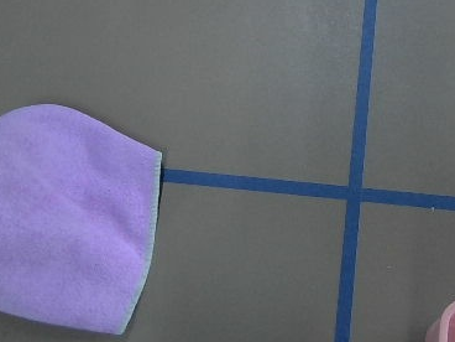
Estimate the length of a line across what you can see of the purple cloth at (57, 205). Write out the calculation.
True size: about 14.4 cm
Edge pixels: (27, 318), (82, 115)
Size in the image = sqrt((82 - 27)^2 + (318 - 115)^2) = 210 px
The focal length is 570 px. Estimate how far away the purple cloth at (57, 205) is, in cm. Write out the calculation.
Depth = focal length * true size / size in the image = 570 * 14.4 / 210 = 39.1 cm
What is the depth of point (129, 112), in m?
0.445
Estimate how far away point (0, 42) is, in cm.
46.8
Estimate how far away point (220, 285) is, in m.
0.398
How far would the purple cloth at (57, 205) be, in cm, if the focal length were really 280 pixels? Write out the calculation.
Depth = focal length * true size / size in the image = 280 * 14.4 / 210 = 19.2 cm
